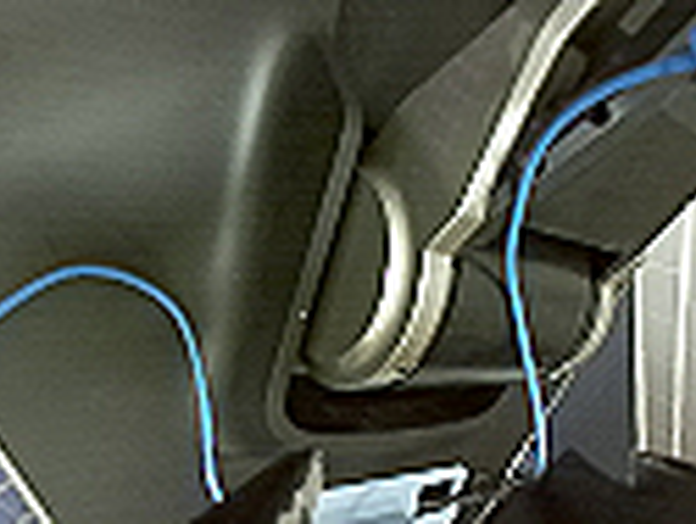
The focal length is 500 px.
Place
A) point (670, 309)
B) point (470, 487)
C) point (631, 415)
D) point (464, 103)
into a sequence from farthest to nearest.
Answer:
point (631, 415) > point (670, 309) > point (470, 487) > point (464, 103)

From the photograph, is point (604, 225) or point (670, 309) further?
point (670, 309)

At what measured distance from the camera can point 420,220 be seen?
0.708ft

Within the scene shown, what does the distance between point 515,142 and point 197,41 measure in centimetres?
15.1

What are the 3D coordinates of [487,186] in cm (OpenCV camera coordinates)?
(5.7, -3.1, 20.2)

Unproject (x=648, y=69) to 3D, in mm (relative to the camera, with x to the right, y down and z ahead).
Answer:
(85, -55, 138)

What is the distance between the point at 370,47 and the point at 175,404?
23.9 cm

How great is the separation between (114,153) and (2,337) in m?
0.09

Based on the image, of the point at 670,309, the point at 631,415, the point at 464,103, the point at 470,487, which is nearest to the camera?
the point at 464,103

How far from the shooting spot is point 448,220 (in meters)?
0.20

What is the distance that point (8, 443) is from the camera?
0.713 feet

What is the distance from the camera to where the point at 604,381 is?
1.25 meters

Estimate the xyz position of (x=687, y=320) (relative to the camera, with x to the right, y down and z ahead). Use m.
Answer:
(0.793, 0.136, 1.114)

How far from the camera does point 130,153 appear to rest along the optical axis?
22.9cm

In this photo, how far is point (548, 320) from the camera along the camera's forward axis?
0.27 meters

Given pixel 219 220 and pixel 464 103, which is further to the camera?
pixel 219 220

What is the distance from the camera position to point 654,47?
0.561 ft

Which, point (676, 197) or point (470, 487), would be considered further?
point (470, 487)

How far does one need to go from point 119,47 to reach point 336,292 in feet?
0.47

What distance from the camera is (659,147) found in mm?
205

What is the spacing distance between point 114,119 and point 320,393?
7.41 inches

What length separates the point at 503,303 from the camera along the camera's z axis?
240mm

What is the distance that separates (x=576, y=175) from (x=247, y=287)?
16.4 centimetres
